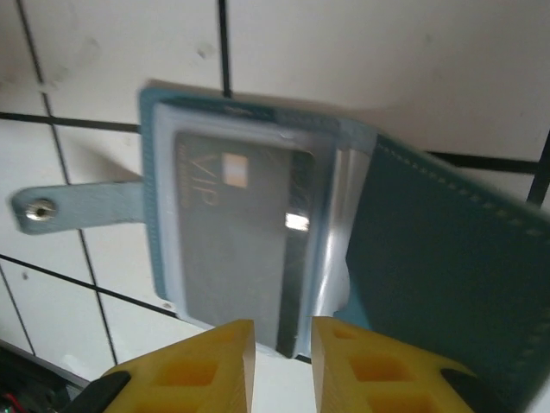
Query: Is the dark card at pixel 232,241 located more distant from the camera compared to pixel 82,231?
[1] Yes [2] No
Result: 2
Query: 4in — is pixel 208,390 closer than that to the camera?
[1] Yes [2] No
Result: 1
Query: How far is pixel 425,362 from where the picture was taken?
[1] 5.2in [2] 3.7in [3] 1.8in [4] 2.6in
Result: 4
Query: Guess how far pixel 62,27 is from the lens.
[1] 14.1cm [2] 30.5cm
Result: 1
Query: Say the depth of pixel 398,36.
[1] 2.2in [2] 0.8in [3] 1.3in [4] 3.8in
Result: 4
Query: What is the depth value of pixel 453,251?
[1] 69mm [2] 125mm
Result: 1
